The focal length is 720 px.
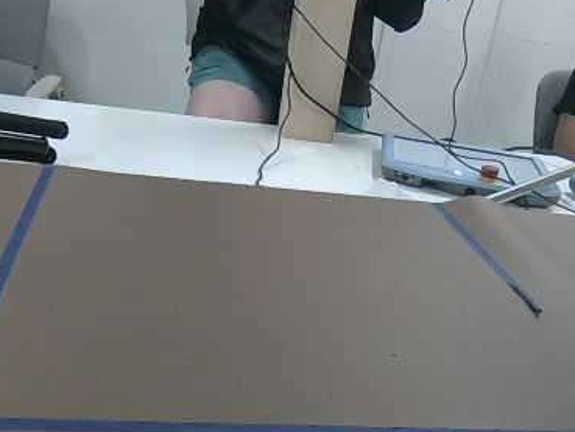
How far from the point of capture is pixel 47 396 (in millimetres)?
382

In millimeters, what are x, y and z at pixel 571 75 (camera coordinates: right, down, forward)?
(749, -368, 1945)

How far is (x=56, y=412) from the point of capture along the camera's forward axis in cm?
37.0

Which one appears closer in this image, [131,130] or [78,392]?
[78,392]

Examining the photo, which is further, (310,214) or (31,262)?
(310,214)

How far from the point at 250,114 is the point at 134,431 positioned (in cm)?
123.8

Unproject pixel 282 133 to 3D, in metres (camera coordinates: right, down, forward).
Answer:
(-0.009, -0.154, 1.377)

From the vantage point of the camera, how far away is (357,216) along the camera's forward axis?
0.71 m

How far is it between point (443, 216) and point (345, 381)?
35.8 cm

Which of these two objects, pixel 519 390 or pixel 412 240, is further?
pixel 412 240

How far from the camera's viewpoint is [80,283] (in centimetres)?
50.6

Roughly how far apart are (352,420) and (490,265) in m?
0.29

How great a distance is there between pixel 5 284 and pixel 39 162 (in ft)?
1.83

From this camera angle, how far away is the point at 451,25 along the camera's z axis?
2696mm

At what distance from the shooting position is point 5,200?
0.62 m

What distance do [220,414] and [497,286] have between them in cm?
30.9

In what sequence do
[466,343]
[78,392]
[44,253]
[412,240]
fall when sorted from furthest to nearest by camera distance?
[412,240]
[44,253]
[466,343]
[78,392]

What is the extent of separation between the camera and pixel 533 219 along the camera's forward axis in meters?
0.78

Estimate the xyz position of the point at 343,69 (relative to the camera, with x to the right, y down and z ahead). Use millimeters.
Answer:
(102, -264, 1340)

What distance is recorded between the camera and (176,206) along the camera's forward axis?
666 millimetres

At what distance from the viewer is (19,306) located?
465 millimetres

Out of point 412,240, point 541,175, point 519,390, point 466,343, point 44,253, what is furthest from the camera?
point 541,175

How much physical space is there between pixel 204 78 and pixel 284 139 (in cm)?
33.8
